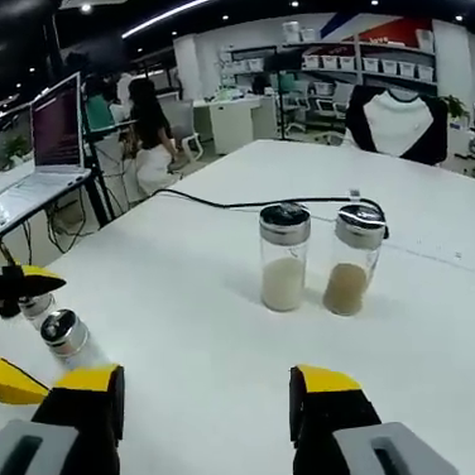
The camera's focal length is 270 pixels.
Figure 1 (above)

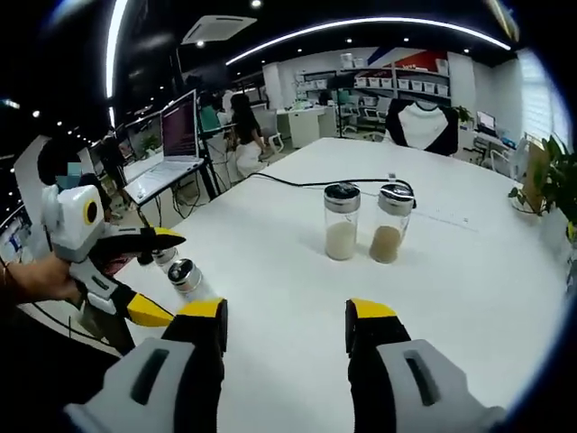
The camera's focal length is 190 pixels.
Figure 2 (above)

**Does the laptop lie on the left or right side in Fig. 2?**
Left

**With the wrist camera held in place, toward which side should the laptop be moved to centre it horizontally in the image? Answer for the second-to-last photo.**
Right

